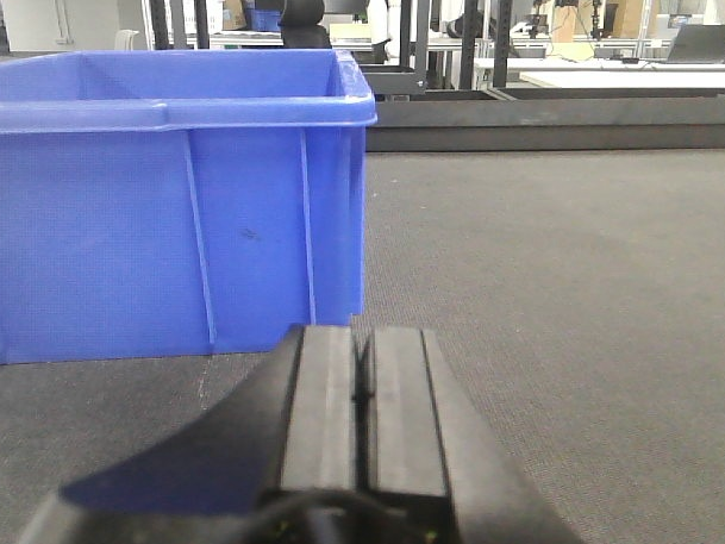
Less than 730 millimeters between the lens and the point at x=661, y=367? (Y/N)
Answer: Y
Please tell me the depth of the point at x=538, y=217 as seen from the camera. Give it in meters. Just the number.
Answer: 0.691
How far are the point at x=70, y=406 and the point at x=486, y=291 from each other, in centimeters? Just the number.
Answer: 32.6
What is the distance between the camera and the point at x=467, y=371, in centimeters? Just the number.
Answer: 39.4
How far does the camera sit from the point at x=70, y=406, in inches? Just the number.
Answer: 13.8
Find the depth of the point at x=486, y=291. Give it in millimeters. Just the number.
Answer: 507
